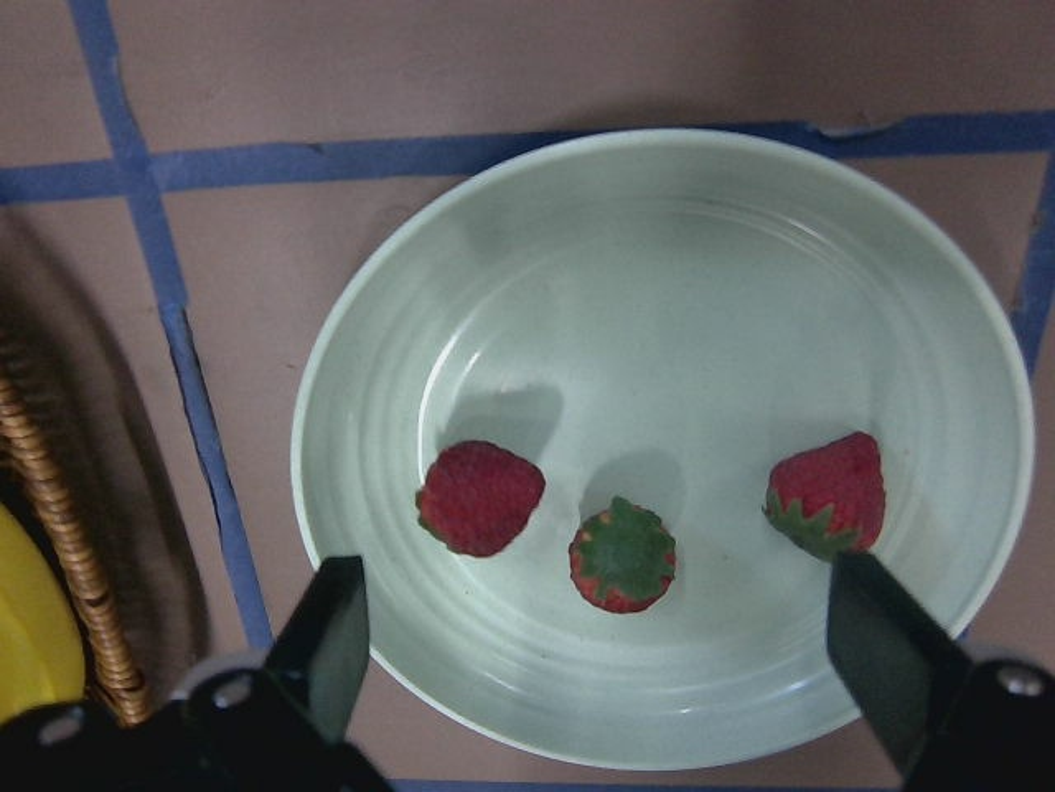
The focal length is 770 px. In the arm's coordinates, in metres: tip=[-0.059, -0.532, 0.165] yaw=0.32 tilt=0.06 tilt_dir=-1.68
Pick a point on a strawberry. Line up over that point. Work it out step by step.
Strawberry: pixel (826, 495)
Where the gripper would land: (591, 463)
Gap right in the image: about 0.060 m
Gap up in the image: about 0.001 m
Image right, in the arm's axes = (cos(yaw), sin(yaw)) = (cos(0.32), sin(0.32)) = (0.949, 0.315)
Image up, in the arm's axes = (-sin(yaw), cos(yaw)) = (-0.315, 0.949)
Move = gap right * image right + gap up * image up = 0.060 * (0.949, 0.315) + 0.001 * (-0.315, 0.949) = (0.057, 0.020) m
Goal = tip + move = (-0.059, -0.532) + (0.057, 0.020) = (-0.002, -0.512) m
Length of the move = sqrt(0.057^2 + 0.020^2) = 0.060 m
Lined up to begin with (within 0.02 m)? 0.060 >= 0.02, so no
